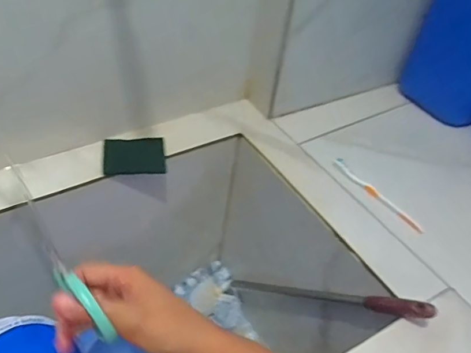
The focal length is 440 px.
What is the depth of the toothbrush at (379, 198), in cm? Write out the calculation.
Edges: (333, 159), (420, 233)
True span across the view ≈ 18.0 cm
Span in pixels = √((420 - 333)² + (233 - 159)²) = 114 px
Distance from the camera = focal length · true span / span in pixels = 440 · 18.0 / 114 = 69.5 cm
